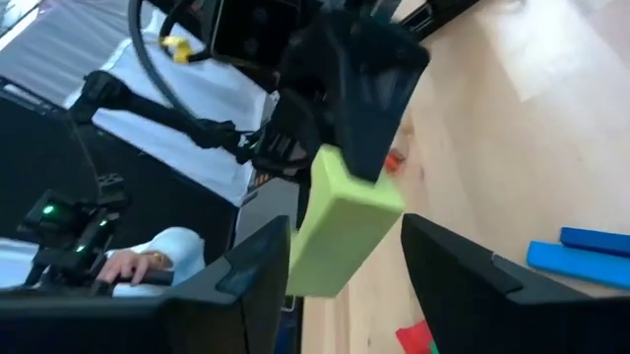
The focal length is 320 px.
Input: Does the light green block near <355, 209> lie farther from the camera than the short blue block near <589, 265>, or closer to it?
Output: closer
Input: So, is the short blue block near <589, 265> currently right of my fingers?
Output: yep
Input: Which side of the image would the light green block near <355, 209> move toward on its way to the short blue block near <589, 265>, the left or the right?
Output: right
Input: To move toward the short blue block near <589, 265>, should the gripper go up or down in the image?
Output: down
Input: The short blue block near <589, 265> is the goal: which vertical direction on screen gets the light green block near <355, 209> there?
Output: down
